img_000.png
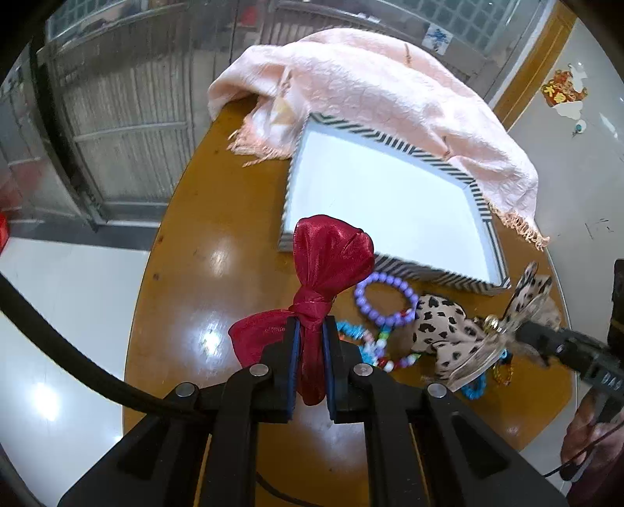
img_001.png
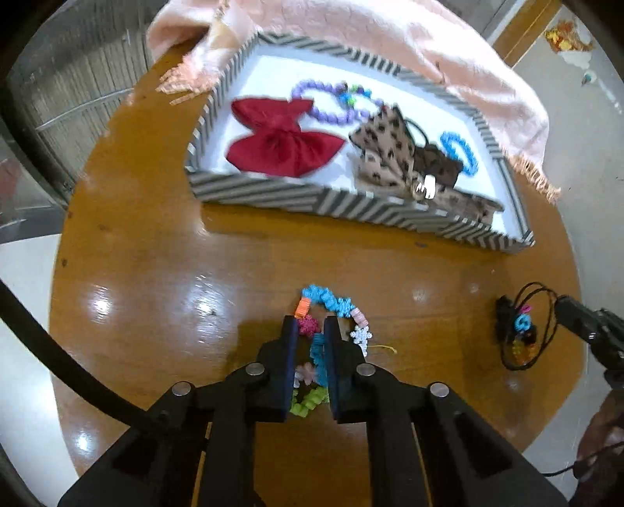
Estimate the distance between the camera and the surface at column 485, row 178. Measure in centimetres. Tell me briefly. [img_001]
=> Depth: 24.3 cm.
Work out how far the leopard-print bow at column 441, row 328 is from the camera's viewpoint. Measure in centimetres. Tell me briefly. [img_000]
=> Maybe 15.4 cm.
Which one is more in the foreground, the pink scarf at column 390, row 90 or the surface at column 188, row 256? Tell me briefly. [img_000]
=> The surface at column 188, row 256, it seems.
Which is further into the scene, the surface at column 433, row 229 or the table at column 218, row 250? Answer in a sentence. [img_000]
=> The surface at column 433, row 229 sits farther back.
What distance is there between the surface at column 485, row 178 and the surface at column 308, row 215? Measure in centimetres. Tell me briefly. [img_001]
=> Close to 25.9 cm.
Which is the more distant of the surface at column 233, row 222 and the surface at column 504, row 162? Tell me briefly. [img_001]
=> Looks like the surface at column 504, row 162.
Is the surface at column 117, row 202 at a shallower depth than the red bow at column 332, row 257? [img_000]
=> no
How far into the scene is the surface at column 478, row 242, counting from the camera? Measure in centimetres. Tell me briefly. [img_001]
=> Maybe 18.8 cm.
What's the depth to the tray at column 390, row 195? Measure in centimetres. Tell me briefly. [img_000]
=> 31.6 cm or so.
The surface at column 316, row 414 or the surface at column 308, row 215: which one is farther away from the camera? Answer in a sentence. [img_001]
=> The more distant is the surface at column 308, row 215.
